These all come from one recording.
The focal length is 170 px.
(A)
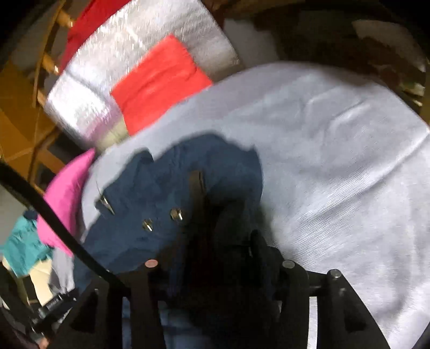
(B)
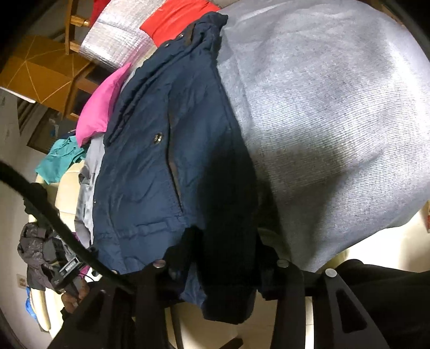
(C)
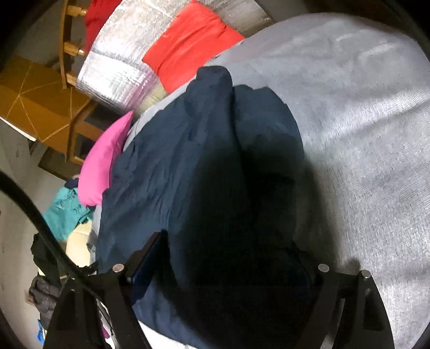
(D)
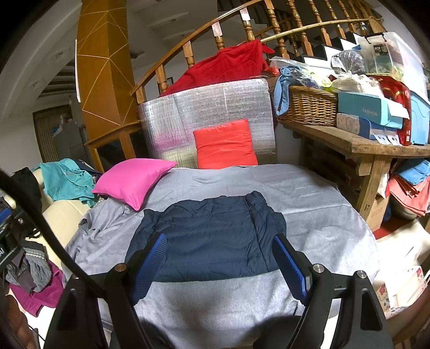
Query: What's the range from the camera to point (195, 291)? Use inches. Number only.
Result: 13.9
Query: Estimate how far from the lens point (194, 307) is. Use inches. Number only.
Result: 12.5
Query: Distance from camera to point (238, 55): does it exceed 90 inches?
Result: No.
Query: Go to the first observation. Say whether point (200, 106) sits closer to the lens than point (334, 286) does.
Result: No.
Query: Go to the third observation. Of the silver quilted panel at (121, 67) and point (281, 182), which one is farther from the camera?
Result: silver quilted panel at (121, 67)
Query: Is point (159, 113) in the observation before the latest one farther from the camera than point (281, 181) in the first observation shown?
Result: Yes.
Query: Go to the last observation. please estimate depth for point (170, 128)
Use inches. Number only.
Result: 46.3
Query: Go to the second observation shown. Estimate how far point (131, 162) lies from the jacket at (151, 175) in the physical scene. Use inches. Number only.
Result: 2.5
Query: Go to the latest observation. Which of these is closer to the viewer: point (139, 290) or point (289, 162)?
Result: point (139, 290)
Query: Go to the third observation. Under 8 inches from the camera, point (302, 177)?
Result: Yes.
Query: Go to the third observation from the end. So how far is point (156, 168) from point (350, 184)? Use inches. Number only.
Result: 5.8
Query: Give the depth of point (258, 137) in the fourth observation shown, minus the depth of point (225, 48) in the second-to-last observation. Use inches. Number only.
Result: 29.1
